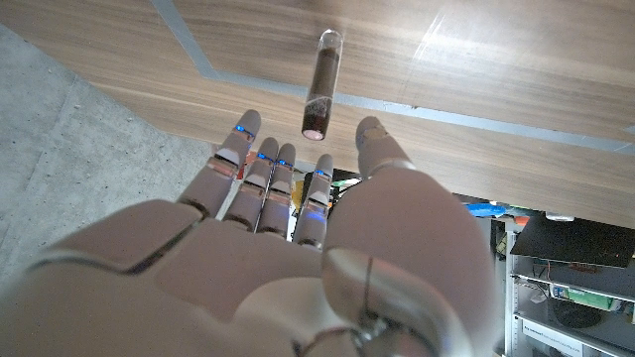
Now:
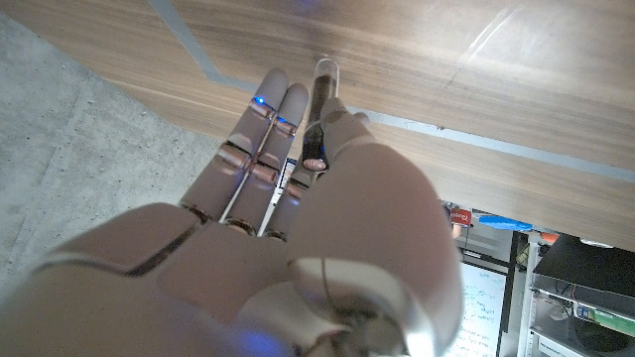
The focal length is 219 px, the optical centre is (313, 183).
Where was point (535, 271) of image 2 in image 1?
[511, 252]
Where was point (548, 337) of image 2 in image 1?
[531, 320]
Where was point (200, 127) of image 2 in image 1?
[188, 130]
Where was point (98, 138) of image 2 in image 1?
[85, 143]
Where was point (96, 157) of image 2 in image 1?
[83, 162]
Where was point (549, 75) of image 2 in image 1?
[493, 49]
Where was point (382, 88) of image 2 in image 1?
[362, 71]
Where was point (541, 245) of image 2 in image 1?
[516, 233]
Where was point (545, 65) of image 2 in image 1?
[488, 40]
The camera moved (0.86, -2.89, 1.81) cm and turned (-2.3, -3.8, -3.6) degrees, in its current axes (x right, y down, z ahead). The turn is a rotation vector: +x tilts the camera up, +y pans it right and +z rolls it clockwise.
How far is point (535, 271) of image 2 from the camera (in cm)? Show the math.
In image 1: (511, 252)
Lens distortion: small, but non-square pixels can throw off triangulation
Depth by eye ≈ 76.2 cm
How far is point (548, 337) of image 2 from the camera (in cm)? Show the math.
In image 1: (531, 320)
Lens distortion: small, but non-square pixels can throw off triangulation
Depth by eye ≈ 173.4 cm
